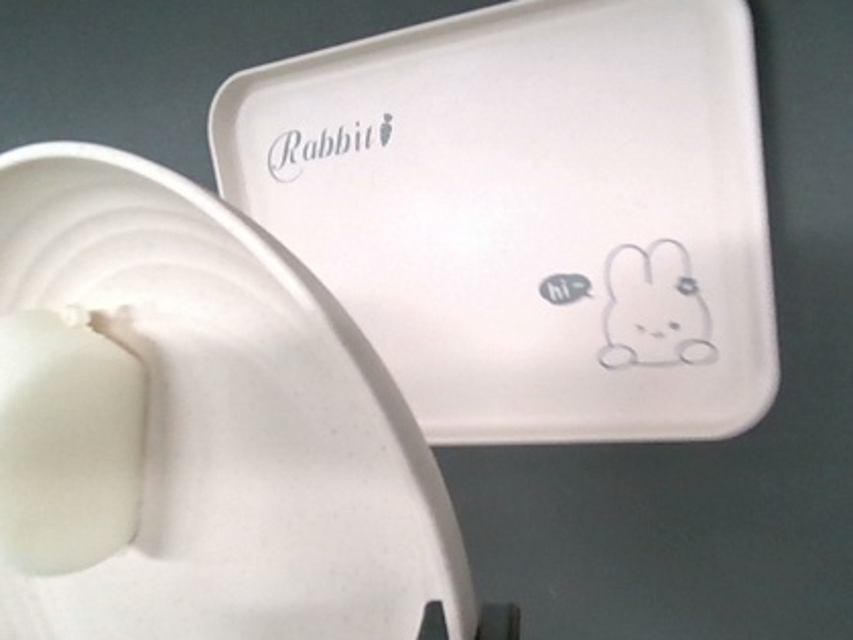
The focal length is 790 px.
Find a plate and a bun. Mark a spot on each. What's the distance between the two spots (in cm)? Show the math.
Plate: pixel (258, 464), depth ≈ 18.2 cm
Bun: pixel (33, 439), depth ≈ 17.8 cm
Offset in the image plane ≈ 5.1 cm
Depth offset = 18.2 − 17.8 = 0.4 cm
Total distance = √(offset in the image plane² + depth offset²) = √(5.1² + 0.4²) = 5.1 cm
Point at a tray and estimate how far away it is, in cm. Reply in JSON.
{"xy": [522, 198], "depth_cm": 40.7}
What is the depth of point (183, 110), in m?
0.47
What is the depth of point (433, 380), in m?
0.45
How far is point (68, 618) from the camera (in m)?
0.23
